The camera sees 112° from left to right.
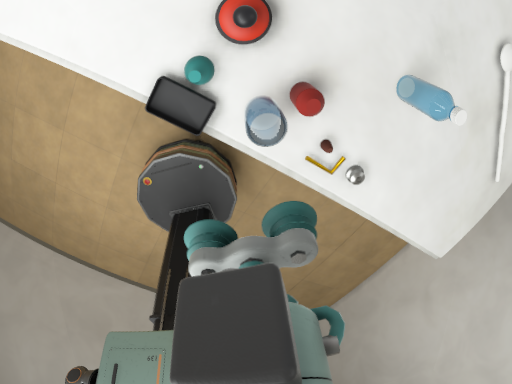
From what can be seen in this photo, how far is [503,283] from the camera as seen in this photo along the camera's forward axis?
1229 millimetres

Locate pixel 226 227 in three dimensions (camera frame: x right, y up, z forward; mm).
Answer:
(-17, -20, 148)

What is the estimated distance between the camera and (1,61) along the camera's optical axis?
3.134ft

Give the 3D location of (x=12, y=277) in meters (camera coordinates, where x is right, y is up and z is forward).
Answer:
(-2.081, -0.731, 1.471)

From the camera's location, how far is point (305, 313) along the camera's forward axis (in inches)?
3.53

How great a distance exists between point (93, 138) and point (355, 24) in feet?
5.025

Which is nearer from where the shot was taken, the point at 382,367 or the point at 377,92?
the point at 377,92

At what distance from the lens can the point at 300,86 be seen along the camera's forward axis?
0.470m

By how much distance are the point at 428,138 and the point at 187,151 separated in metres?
1.049

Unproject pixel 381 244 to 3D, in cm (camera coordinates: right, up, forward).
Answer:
(114.0, -47.7, 216.9)

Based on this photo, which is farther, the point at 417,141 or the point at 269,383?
the point at 417,141

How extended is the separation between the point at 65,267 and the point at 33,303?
0.494 metres

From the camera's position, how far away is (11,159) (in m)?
1.357

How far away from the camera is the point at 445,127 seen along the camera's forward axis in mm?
571

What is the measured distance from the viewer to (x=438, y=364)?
1387 mm

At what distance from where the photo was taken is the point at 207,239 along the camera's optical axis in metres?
0.141

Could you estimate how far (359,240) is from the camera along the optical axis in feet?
6.883

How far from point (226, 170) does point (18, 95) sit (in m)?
1.488

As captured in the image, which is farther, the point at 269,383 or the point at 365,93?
the point at 365,93

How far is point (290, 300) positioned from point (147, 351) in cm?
70.3

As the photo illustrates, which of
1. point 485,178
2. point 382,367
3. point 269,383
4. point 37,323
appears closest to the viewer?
point 269,383

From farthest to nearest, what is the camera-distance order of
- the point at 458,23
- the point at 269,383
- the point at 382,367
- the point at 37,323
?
the point at 382,367, the point at 37,323, the point at 458,23, the point at 269,383

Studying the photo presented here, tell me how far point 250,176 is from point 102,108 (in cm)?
99.9
